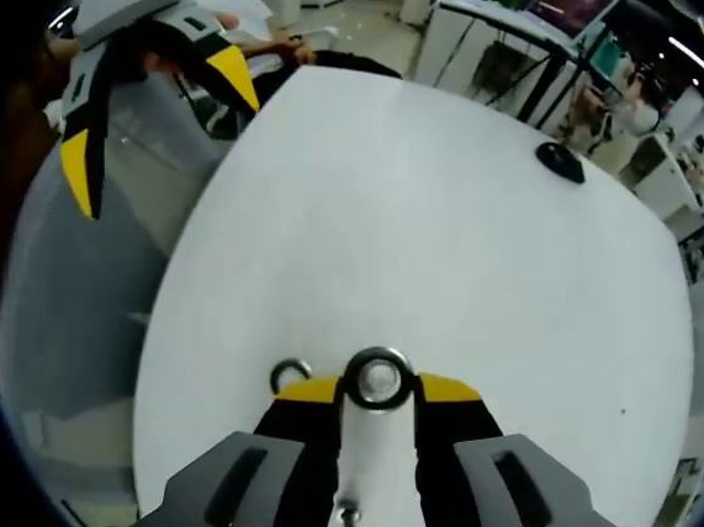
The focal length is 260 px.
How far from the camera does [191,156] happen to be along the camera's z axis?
0.241m

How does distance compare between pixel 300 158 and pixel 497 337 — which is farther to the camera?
pixel 300 158

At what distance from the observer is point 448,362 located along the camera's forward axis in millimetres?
196

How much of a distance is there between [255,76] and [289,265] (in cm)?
73.7

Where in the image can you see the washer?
(376, 379)

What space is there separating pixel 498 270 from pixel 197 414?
31.0cm

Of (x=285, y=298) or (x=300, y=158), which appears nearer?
(x=285, y=298)

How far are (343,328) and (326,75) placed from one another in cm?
39.2

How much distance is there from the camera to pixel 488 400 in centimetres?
18.3

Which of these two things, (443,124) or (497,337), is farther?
(443,124)

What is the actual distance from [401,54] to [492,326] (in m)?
2.801

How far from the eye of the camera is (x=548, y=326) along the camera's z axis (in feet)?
0.688

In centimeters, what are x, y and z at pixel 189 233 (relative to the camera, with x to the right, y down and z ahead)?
(-16.7, -3.0, 22.9)

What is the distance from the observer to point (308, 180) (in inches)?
10.18

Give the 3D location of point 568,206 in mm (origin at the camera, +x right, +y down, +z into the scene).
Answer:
(316, -85, 279)

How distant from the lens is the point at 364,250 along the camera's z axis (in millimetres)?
231

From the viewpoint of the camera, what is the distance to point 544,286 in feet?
0.746

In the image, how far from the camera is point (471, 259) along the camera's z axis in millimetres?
234
